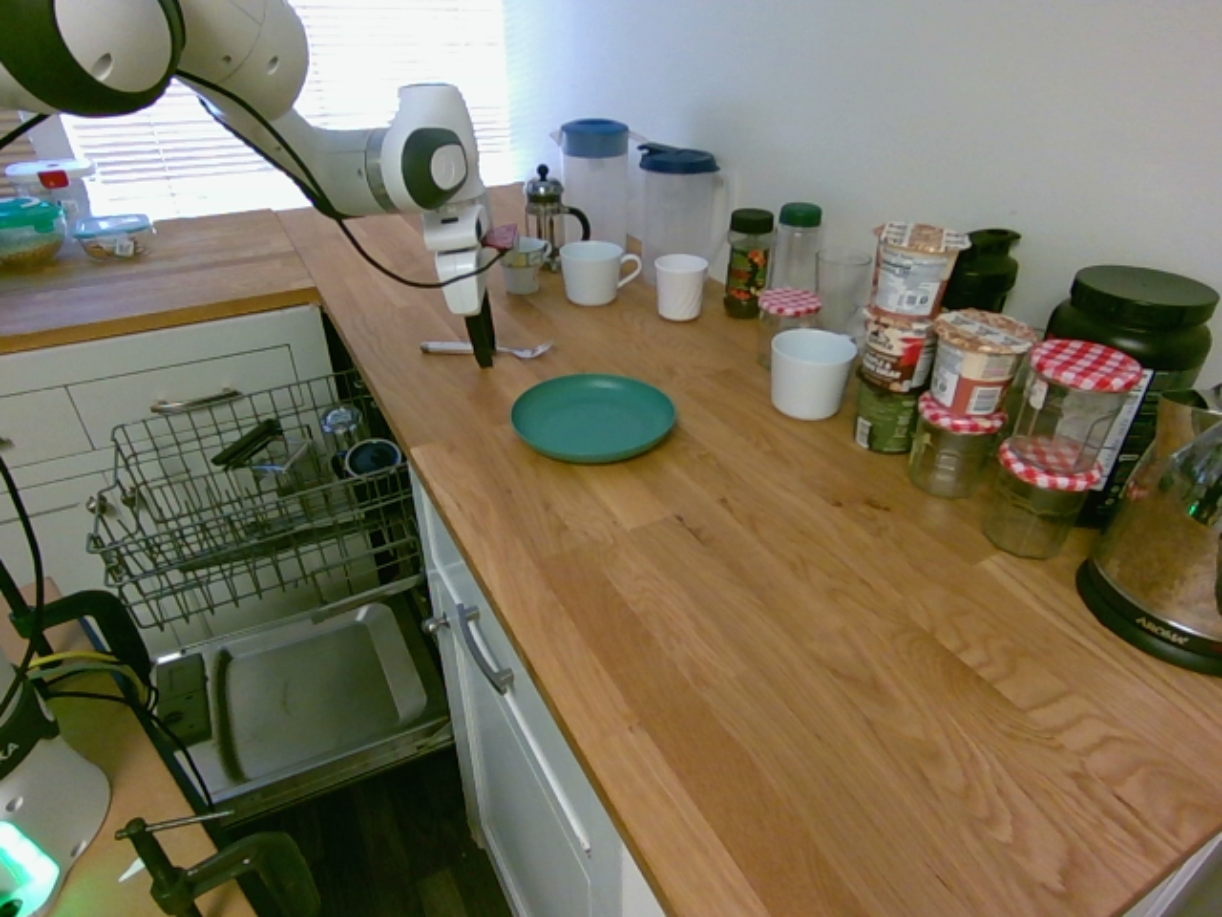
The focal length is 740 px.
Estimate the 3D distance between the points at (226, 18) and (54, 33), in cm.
16.4
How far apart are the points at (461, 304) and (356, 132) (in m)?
0.216
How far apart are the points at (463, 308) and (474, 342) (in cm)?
8.1
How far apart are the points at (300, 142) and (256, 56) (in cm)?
20.9
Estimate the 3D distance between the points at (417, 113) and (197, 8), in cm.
30.0
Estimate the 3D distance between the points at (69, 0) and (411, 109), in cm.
43.2
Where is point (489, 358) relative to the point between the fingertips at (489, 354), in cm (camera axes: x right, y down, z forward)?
0.8, 1.2, -4.9
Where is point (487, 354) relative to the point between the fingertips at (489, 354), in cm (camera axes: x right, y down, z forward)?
0.6, 0.8, -5.3
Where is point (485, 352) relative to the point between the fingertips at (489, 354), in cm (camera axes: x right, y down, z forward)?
0.4, 0.5, -5.5
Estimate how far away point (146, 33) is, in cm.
44.6
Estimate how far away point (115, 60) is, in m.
0.436
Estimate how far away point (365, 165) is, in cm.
79.5
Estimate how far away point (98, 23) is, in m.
0.422
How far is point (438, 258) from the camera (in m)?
0.884
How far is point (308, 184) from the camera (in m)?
0.818
